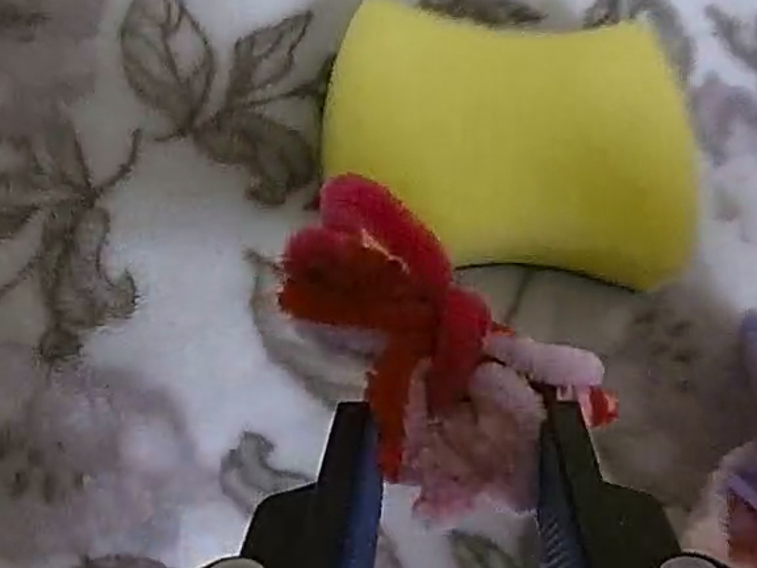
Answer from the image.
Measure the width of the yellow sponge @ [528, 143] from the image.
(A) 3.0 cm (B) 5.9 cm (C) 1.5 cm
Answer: (B)
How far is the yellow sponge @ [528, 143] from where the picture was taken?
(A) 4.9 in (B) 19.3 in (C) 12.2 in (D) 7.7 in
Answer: (D)
